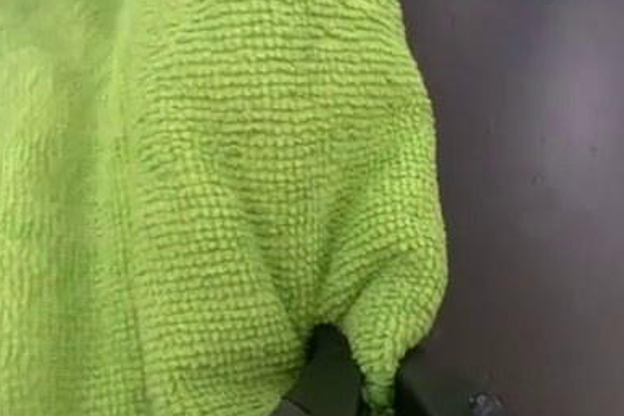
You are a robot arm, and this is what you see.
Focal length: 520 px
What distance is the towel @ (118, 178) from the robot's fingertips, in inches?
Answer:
2.7
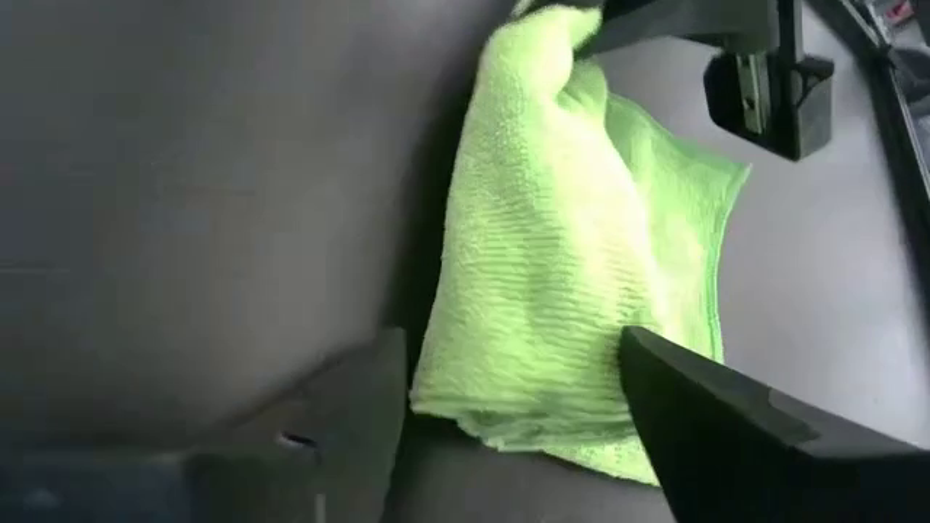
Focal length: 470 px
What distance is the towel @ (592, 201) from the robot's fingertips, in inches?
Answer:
1.7
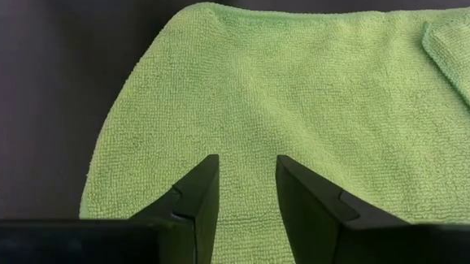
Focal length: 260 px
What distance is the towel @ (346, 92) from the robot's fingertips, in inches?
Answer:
4.2
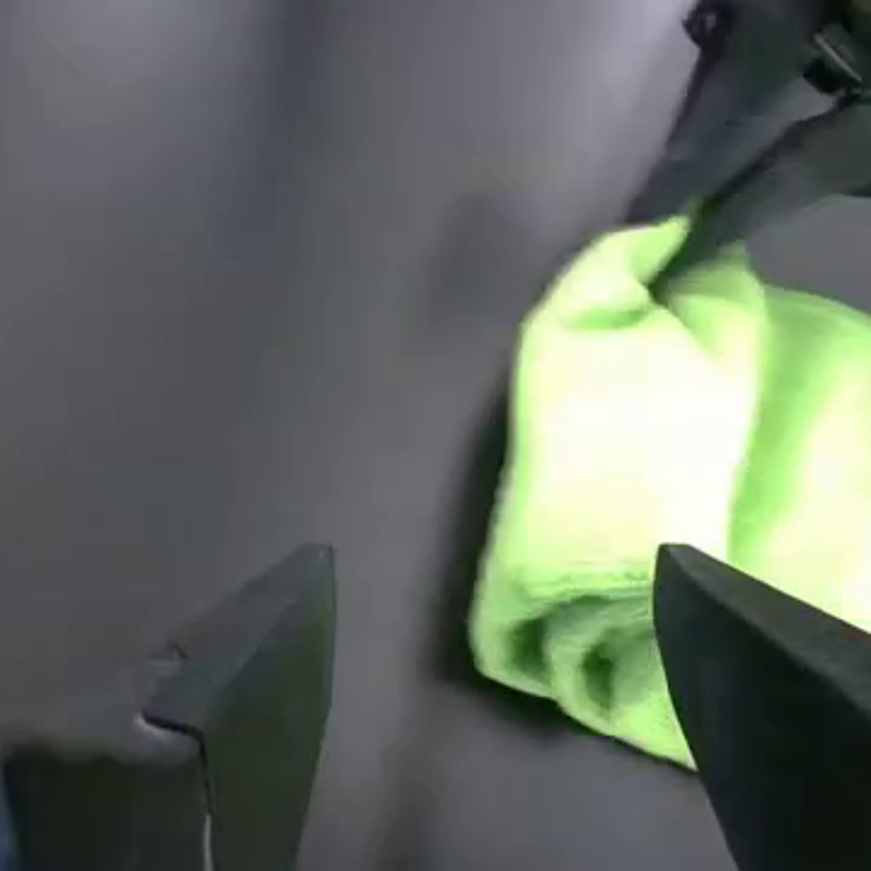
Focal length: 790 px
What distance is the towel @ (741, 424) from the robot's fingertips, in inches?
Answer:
4.6
